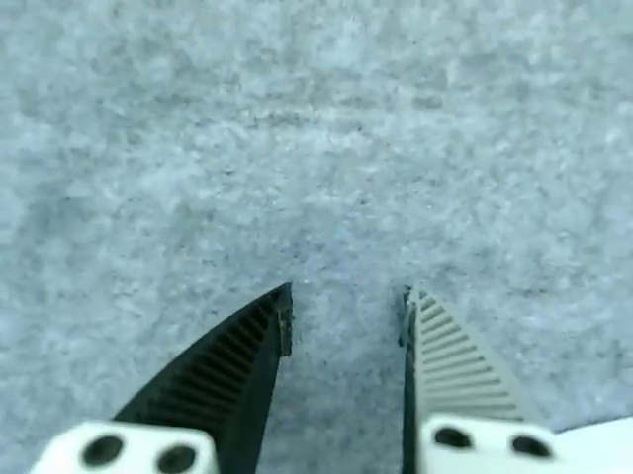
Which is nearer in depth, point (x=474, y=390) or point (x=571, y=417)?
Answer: point (x=474, y=390)
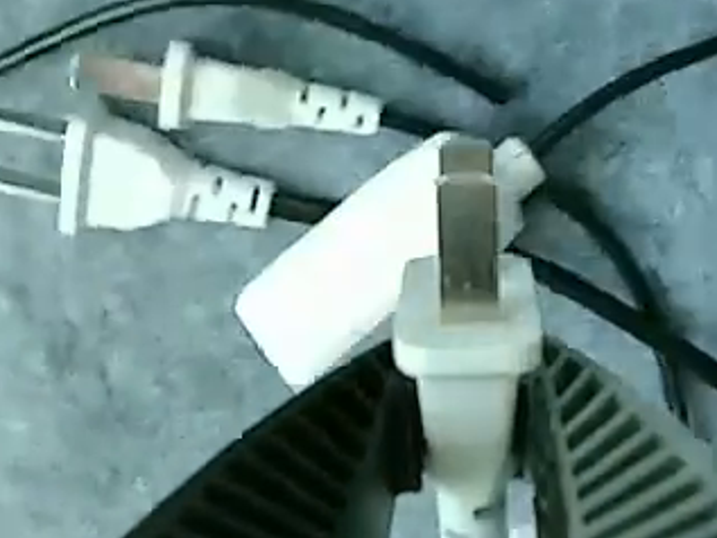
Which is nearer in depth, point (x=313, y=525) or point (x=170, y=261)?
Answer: point (x=313, y=525)
